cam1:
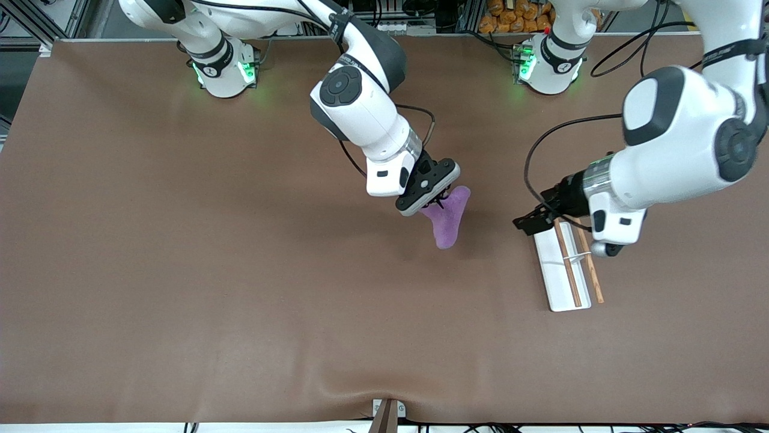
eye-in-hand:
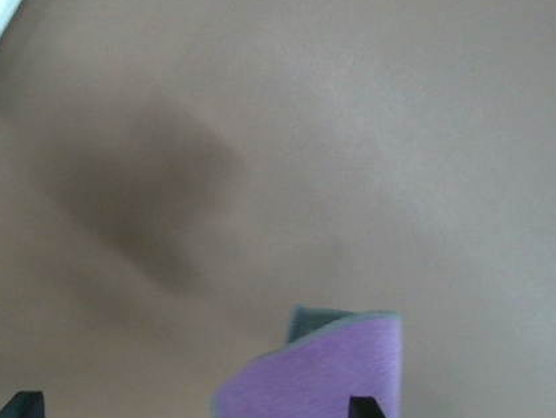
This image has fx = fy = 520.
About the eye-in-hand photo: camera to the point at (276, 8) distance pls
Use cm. 41.3 centimeters, roughly.
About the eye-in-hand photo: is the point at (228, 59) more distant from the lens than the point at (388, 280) no
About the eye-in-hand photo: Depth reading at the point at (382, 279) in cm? Close to 55.4 centimeters.
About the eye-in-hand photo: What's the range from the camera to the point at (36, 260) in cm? Somewhere near 45.9 centimeters.
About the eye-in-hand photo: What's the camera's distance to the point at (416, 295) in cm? About 57.4 centimeters from the camera.
